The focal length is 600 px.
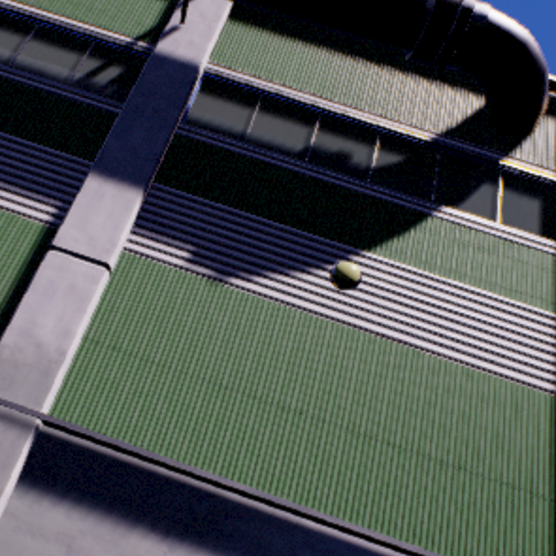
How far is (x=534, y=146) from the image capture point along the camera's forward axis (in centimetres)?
1284

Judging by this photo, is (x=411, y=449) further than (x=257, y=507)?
Yes

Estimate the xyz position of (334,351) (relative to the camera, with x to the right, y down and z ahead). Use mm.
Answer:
(753, 1111, 9119)

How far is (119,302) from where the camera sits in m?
8.58

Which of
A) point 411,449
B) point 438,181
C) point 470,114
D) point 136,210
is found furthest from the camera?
point 470,114

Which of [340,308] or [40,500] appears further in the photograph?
[340,308]

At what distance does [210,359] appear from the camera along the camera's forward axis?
27.8 feet

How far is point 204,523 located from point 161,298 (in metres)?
3.27

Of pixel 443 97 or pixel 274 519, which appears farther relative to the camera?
pixel 443 97

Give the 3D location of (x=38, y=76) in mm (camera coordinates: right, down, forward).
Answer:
(-4350, -3625, 10608)

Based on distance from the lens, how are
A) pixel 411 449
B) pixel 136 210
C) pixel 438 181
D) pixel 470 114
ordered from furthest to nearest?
pixel 470 114 > pixel 438 181 > pixel 136 210 > pixel 411 449

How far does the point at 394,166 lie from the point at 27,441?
26.6 ft

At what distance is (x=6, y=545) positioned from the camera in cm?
639

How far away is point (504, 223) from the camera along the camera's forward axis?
1167cm

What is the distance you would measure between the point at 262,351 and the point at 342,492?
220 centimetres

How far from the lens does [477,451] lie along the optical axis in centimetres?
886

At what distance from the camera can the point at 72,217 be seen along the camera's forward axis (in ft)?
29.2

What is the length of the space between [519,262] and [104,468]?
7.62m

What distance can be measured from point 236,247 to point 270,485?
3756mm

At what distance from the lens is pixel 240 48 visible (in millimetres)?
12374

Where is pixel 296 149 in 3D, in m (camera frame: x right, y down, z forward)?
(0.23, -2.26, 11.41)

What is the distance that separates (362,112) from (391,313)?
4380 mm

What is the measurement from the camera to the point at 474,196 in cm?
1186
